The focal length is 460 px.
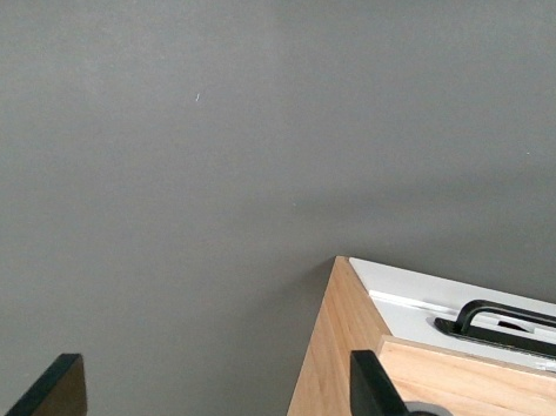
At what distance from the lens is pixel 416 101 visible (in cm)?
53.6

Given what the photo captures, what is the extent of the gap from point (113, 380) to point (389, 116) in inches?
19.37

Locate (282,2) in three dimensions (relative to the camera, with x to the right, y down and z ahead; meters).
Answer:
(0.005, -0.226, 0.503)

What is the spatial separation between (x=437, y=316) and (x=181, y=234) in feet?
0.99

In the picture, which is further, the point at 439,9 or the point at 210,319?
the point at 210,319

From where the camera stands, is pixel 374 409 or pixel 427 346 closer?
pixel 374 409

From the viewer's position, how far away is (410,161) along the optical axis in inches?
21.74

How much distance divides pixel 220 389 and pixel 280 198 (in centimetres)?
27.7

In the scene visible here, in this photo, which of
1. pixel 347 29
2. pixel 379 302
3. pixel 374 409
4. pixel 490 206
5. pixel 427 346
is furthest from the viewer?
pixel 490 206

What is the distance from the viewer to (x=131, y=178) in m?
0.54

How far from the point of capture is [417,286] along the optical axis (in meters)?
0.52

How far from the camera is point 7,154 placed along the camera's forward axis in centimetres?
52.2

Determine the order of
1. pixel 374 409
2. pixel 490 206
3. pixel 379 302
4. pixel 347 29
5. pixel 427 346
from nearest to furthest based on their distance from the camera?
1. pixel 374 409
2. pixel 427 346
3. pixel 379 302
4. pixel 347 29
5. pixel 490 206

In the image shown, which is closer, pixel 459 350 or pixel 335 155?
pixel 459 350

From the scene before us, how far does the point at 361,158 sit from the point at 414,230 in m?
0.11

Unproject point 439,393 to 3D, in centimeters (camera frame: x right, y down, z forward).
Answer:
(13.3, 15.4, 38.5)

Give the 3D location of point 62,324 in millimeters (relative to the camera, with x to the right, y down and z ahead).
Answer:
(-282, 153, 576)

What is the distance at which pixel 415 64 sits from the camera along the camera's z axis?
526 mm

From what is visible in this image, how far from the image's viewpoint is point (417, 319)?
17.19 inches

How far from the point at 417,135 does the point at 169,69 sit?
0.30 meters

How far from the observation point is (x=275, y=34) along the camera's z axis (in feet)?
1.67

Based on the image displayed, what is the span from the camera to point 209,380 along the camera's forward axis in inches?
23.89

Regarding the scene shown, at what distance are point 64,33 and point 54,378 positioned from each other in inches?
18.75
